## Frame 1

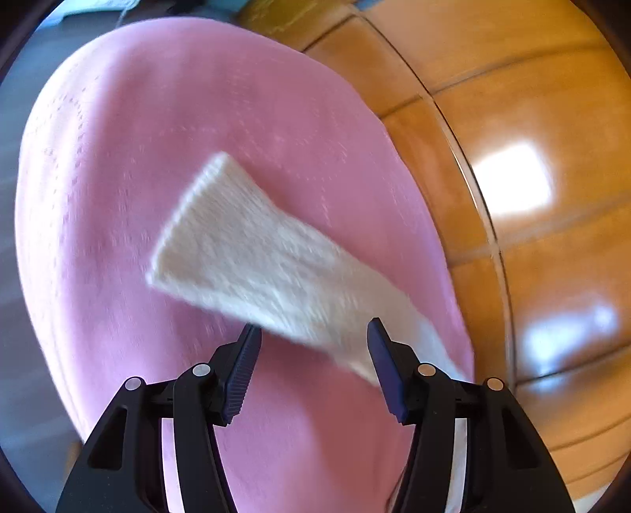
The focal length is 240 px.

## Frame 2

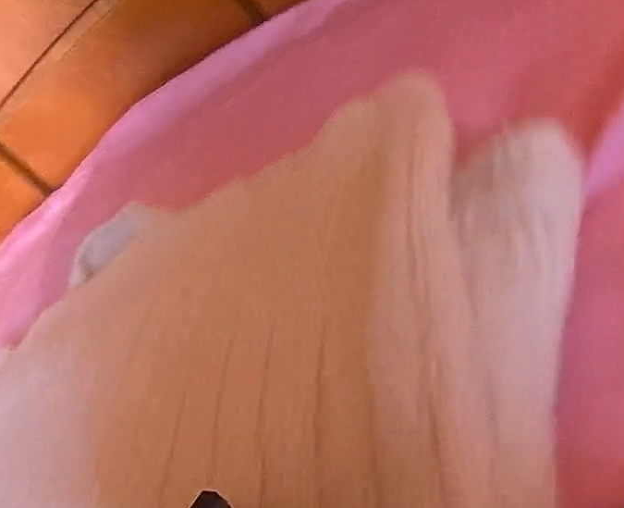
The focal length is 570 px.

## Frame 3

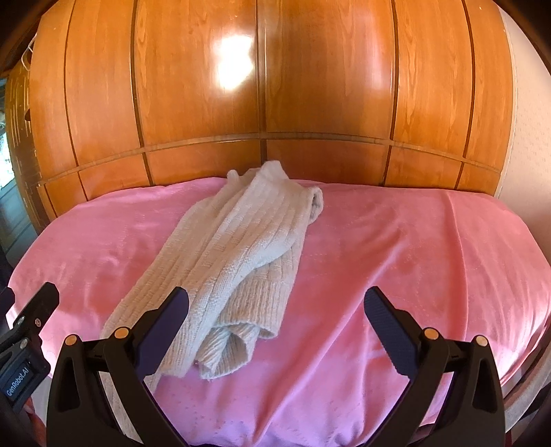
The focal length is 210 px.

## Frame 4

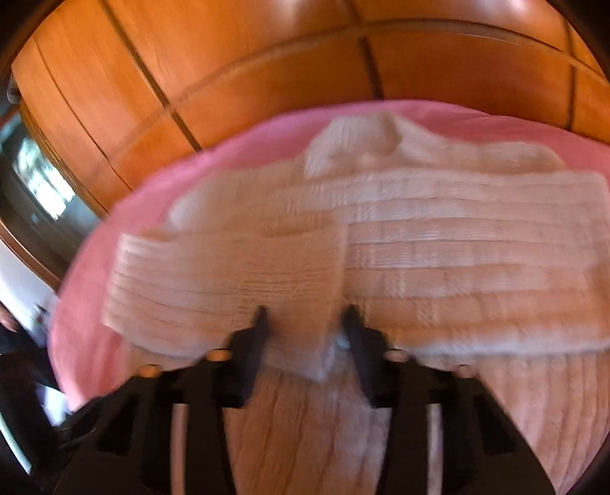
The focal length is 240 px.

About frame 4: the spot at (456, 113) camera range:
23.5 centimeters
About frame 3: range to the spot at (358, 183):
64.5 centimeters
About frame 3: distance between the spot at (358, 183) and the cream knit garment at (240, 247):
50.2 centimeters
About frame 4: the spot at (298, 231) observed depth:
15.8 centimeters
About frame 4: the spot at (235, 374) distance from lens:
7.4 centimeters
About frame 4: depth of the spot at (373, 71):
25.8 centimeters
